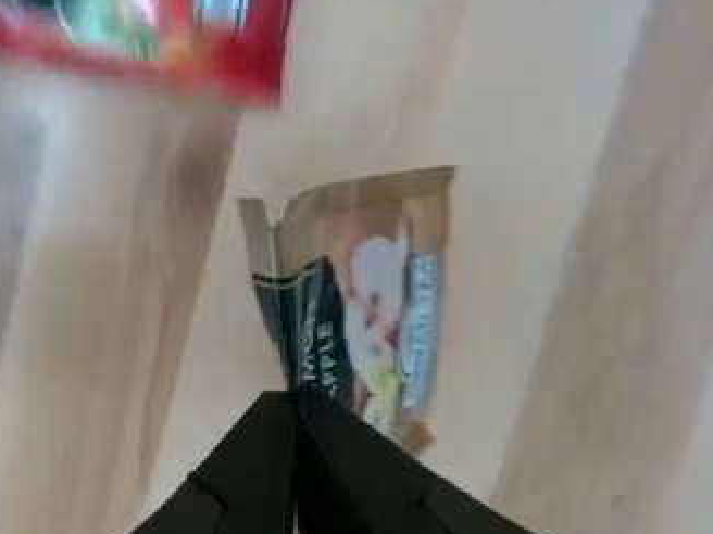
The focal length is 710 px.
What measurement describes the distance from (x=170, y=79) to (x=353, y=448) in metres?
0.109

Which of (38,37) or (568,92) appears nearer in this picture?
(38,37)

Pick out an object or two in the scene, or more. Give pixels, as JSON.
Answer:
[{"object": "pale tea sachet", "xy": [370, 318]}]

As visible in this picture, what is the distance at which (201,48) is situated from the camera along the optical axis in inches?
6.30

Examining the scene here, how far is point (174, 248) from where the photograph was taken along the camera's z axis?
6.54 inches

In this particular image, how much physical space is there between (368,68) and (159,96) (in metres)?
0.050

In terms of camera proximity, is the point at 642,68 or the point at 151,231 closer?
the point at 151,231

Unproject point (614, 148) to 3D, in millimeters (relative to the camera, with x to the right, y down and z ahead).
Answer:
(61, -29, 187)

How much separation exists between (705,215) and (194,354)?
13.2 cm

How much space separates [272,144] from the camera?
0.169 metres

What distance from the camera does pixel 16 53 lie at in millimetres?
152

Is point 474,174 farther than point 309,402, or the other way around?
point 474,174

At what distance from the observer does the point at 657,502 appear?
0.658ft

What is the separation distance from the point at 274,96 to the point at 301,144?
1.3cm

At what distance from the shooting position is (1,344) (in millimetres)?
159

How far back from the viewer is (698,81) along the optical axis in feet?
0.622

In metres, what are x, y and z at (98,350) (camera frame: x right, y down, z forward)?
(-0.063, 0.021, 0.165)

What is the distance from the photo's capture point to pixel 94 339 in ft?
0.539
